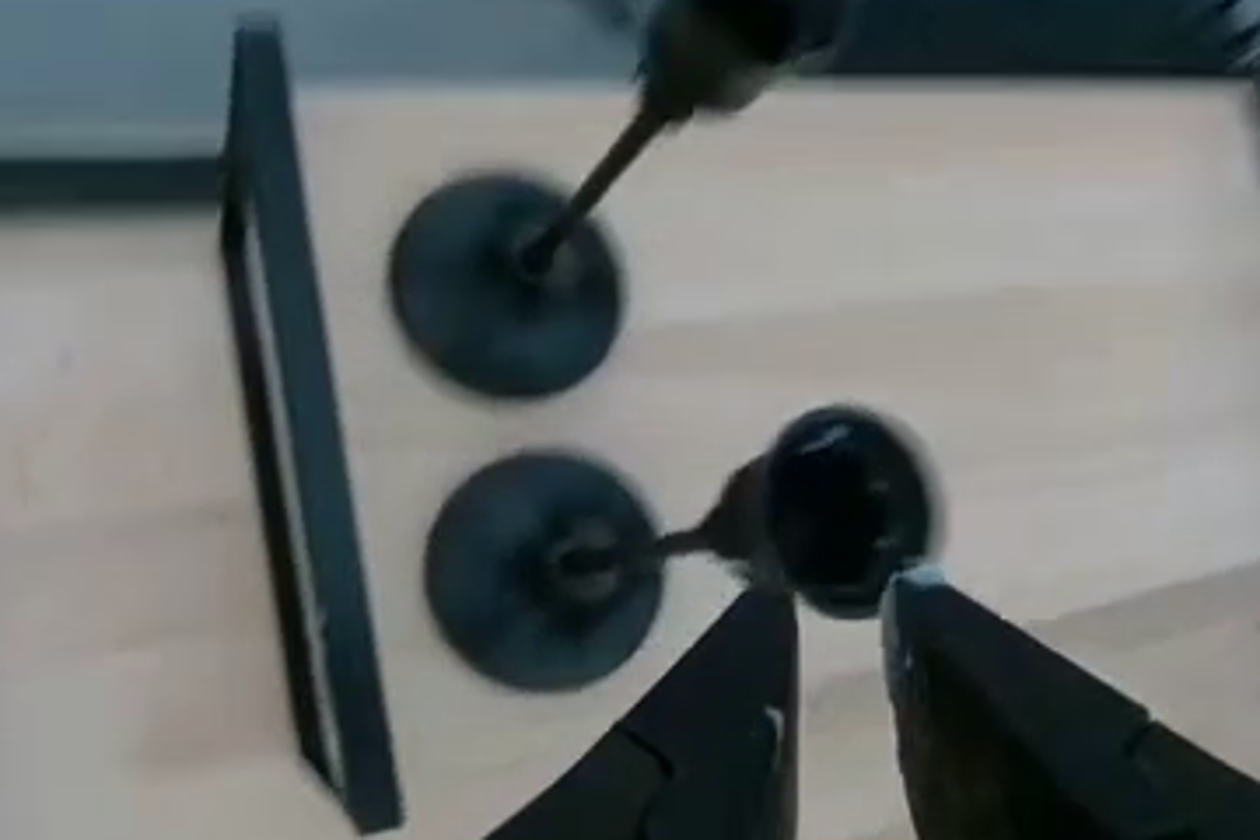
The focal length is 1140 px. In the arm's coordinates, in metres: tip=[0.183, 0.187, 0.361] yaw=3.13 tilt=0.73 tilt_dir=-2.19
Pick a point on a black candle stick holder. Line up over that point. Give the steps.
Black candle stick holder: at (505, 292)
Spot straight below the gripper: (395, 664)
Error right in the image ≈ 0.020 m
Error up in the image ≈ 0.100 m
Image right, in the arm's axes = (cos(yaw), sin(yaw)) = (cos(3.13), sin(3.13)) = (-1.000, 0.012)
Image up, in the arm's axes = (-sin(yaw), cos(yaw)) = (-0.012, -1.000)
Move = error right × image right + error up × image up = 0.020 × (-1.000, 0.012) + 0.100 × (-0.012, -1.000) = (-0.021, -0.100) m
Target = tip + move = (0.183, 0.187) + (-0.021, -0.100) = (0.162, 0.087) m
Length of the move = √((-0.021)² + (-0.100)²) = 0.102 m
Lined up before the move (within 0.02 m)? 0.102 ≥ 0.02, so no
